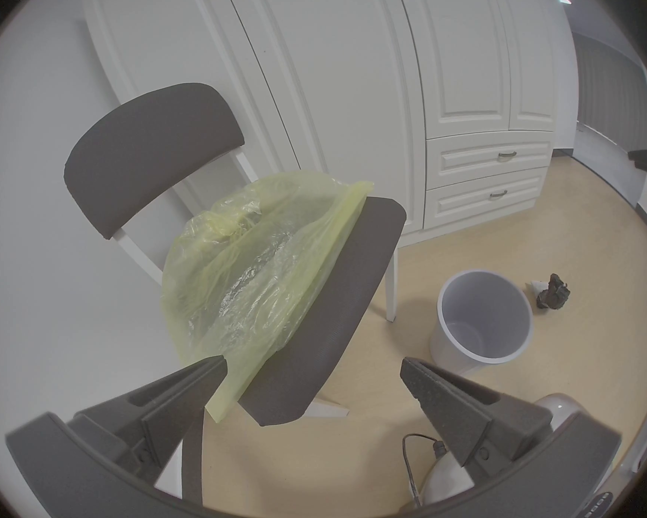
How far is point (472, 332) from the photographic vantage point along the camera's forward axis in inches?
19.15

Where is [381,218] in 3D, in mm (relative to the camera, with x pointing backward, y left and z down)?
(-305, -95, -65)

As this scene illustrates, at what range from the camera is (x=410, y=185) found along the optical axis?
612 millimetres

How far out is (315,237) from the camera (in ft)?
0.82

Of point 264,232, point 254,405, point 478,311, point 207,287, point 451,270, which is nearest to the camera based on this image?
point 254,405

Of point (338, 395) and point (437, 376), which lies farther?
point (338, 395)

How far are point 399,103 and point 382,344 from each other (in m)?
0.71

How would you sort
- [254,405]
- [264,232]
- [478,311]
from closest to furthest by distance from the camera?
[254,405], [264,232], [478,311]

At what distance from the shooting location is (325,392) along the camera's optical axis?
1.688 feet

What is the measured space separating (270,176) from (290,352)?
339 millimetres

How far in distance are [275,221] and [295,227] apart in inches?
1.66

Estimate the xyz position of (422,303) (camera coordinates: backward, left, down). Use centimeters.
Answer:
(-62.6, -34.7, 15.2)

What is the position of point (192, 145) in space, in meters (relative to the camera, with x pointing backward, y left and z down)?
(-0.319, 0.271, -0.240)

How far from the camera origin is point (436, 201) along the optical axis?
667 millimetres

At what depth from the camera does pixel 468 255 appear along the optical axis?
2.294ft

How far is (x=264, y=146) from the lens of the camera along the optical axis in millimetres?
473

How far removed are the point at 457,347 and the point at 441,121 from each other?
615 millimetres

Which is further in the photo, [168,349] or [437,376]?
[168,349]

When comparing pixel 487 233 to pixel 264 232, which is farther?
pixel 487 233

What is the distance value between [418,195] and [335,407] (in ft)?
2.26

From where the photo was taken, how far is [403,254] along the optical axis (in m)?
0.80

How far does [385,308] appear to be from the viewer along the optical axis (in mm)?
653

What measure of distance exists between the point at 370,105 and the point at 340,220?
0.40 m
